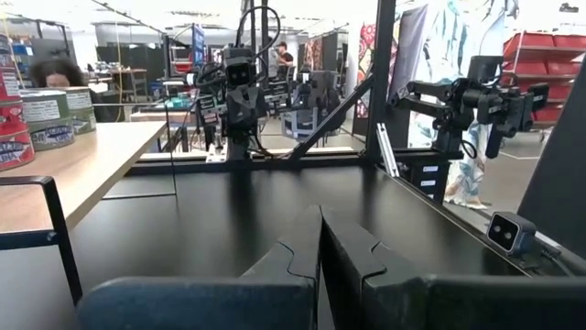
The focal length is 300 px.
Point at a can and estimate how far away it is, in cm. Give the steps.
Pixel: (51, 133)
Endpoints: (50, 121), (54, 148)
Span in pixels = √((54 - 50)² + (148 - 121)²) = 27 px
Actual span ≈ 3.3 cm
Depth = focal length · actual span / span in pixels = 300 · 3.3 / 27 = 36.7 cm
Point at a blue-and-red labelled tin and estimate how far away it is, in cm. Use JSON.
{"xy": [13, 125], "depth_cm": 29.0}
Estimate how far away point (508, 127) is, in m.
0.636
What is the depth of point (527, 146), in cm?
381.7
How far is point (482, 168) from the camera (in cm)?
250.4
